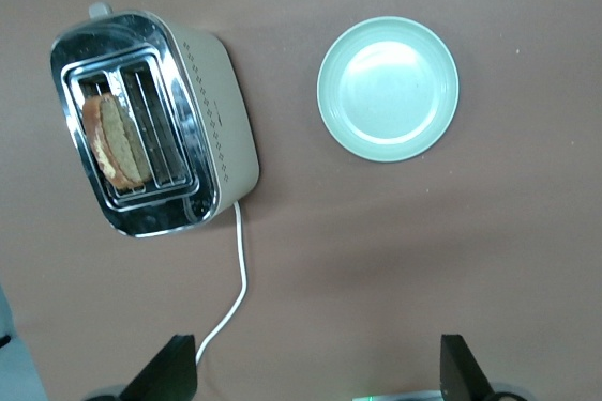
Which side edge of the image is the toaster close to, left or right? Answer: left
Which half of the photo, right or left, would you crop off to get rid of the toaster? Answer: left
